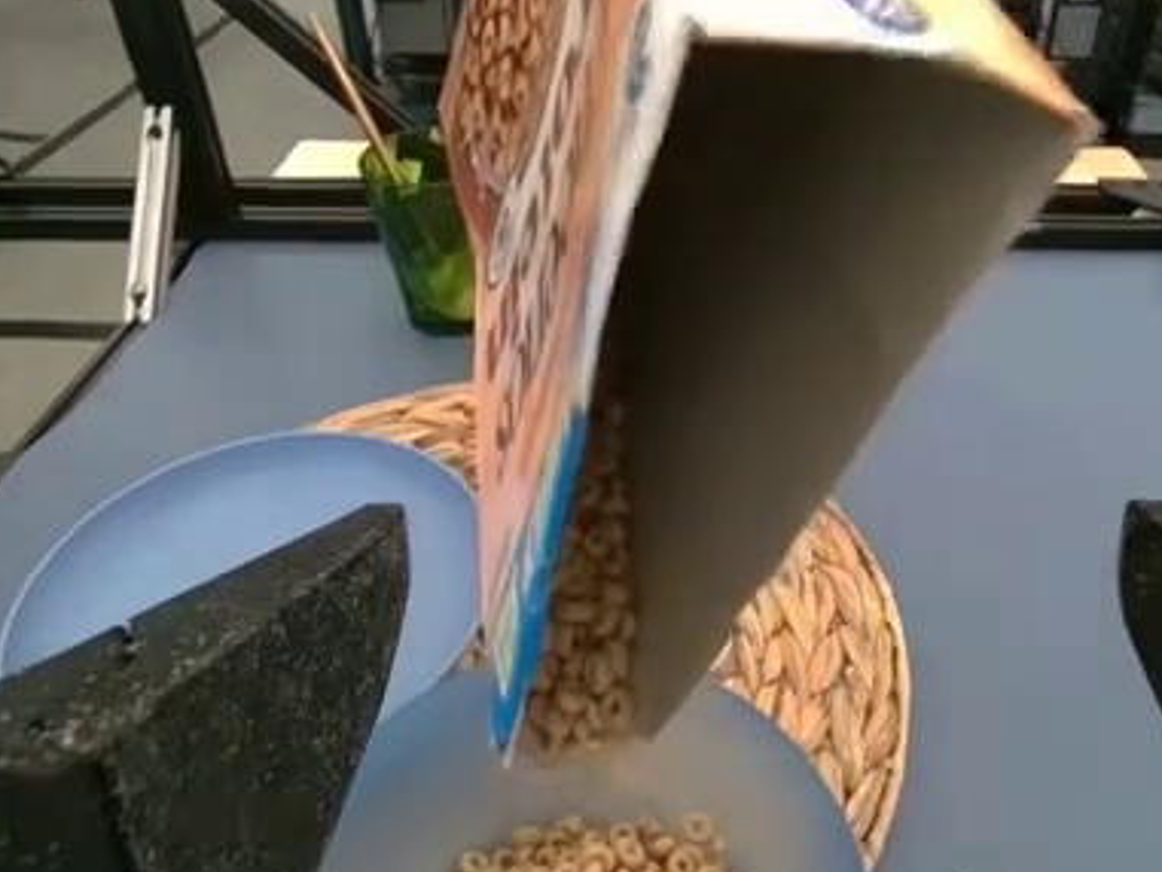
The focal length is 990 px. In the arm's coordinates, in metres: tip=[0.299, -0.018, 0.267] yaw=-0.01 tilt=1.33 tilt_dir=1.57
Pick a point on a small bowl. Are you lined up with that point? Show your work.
Small bowl: at (596, 839)
Going straight down, the gripper lands: below the image
Offset right in the image ≈ -0.038 m
Offset up in the image ≈ 0.106 m
Image right, in the arm's axes = (cos(yaw), sin(yaw)) = (cos(-0.01), sin(-0.01)) = (1.000, -0.010)
Image up, in the arm's axes = (-sin(yaw), cos(yaw)) = (0.010, 1.000)
Move = offset right × image right + offset up × image up = -0.038 × (1.000, -0.010) + 0.106 × (0.010, 1.000) = (-0.037, 0.106) m
Goal = tip + move = (0.299, -0.018) + (-0.037, 0.106) = (0.262, 0.088) m
Distance to move = √((-0.037)² + 0.106²) = 0.112 m
Lined up (within 0.02 m)? 0.112 ≥ 0.02, so no
